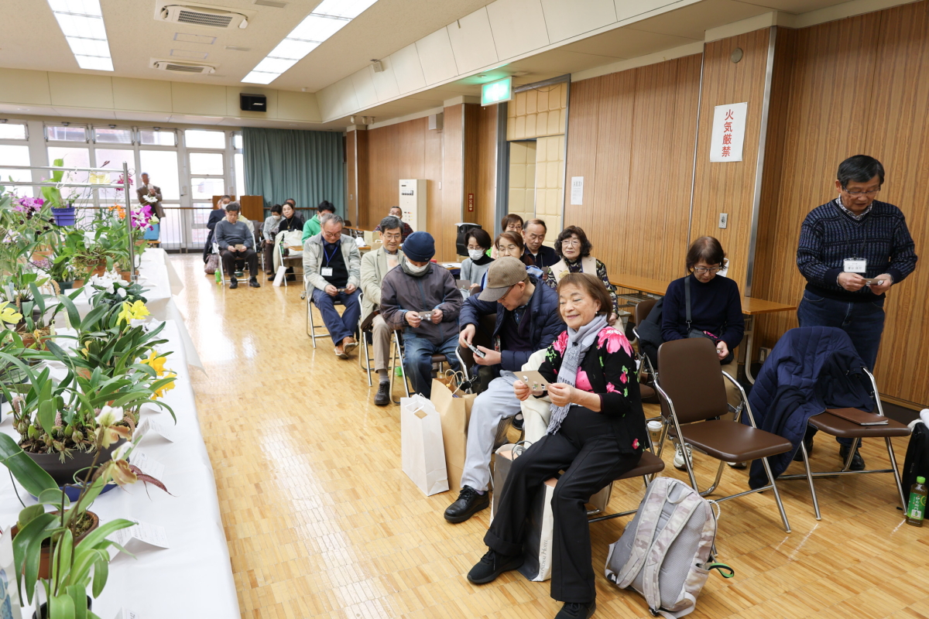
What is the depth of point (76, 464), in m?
1.651
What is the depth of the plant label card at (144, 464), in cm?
185.1
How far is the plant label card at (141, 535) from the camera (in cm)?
150.5
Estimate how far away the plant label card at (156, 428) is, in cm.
217.6
